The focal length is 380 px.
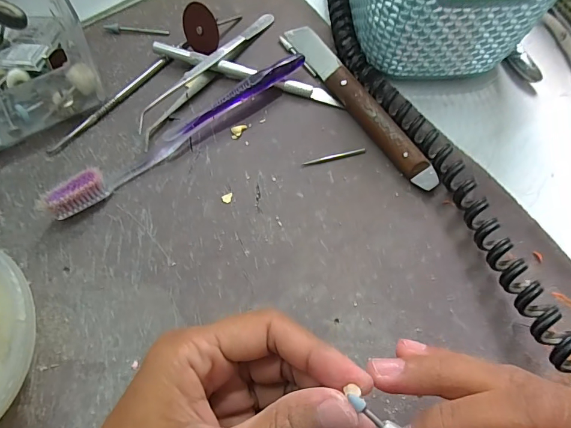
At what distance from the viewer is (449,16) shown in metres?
0.229

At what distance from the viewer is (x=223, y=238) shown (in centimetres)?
22.3

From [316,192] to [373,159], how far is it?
0.147 ft

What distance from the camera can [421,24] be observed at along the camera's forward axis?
0.234m

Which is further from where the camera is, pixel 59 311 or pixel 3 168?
pixel 3 168

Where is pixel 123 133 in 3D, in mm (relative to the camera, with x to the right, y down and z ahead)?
(-107, -53, 250)

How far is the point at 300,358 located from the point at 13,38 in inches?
11.07

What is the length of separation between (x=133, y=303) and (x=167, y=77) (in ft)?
0.533

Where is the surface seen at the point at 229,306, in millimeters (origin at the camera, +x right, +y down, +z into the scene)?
(-31, 52, 206)

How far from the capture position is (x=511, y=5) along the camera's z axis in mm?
226

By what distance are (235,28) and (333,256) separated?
0.618 ft

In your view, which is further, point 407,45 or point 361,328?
point 407,45

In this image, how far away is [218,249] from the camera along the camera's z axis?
0.220 m

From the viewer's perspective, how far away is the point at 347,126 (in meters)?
0.261

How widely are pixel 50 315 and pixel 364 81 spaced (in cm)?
24.2

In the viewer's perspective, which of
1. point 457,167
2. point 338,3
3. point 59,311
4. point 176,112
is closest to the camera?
point 59,311

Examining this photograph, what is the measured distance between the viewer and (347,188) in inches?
9.55

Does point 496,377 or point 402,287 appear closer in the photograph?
point 496,377

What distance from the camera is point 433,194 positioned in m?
0.244

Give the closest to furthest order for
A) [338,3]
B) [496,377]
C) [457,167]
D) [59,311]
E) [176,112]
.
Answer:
[496,377], [59,311], [457,167], [176,112], [338,3]

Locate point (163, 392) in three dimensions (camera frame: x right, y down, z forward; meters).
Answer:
(-0.046, 0.067, 0.135)

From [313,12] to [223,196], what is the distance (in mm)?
166

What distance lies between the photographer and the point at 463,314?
21.4 centimetres
